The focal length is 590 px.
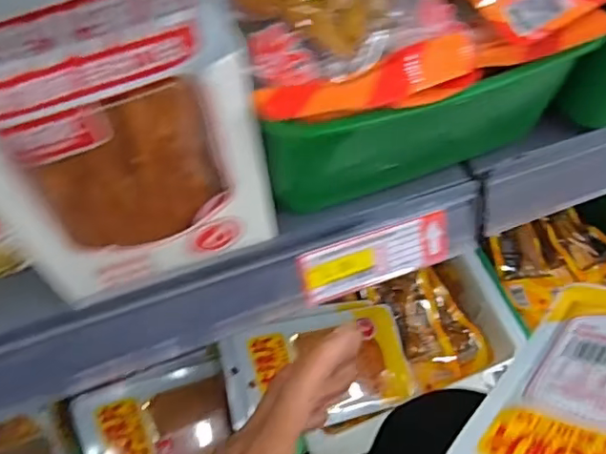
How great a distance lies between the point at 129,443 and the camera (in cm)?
54.1

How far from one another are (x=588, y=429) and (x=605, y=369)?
0.045 meters

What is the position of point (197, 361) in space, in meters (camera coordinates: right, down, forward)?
(-0.102, 0.136, 0.597)

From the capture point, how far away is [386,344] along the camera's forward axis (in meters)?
0.615

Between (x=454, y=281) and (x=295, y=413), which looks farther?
(x=454, y=281)

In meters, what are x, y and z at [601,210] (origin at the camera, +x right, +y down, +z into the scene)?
(0.372, -0.020, 0.704)

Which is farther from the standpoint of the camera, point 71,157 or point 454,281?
point 454,281

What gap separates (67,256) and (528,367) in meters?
0.233

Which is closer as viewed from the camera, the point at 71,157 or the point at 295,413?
the point at 71,157

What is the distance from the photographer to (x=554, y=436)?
0.252 metres

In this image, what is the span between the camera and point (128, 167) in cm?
25.8

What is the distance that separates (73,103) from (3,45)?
3.1 cm

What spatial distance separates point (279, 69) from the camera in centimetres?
26.2

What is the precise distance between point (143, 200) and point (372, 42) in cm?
12.3

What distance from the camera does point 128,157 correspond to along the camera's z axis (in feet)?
0.834

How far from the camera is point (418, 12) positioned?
0.275 metres

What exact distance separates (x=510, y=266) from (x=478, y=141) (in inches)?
13.53

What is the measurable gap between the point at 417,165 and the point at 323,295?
3.90 inches

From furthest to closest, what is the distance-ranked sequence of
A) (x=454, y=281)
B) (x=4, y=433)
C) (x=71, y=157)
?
(x=454, y=281) > (x=4, y=433) > (x=71, y=157)

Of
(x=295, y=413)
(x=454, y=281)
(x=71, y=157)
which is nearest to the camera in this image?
(x=71, y=157)

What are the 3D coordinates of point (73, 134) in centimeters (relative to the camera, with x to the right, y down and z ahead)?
(-8.5, -3.4, 23.7)

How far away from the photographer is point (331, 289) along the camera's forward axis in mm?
364

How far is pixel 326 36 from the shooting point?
268 millimetres
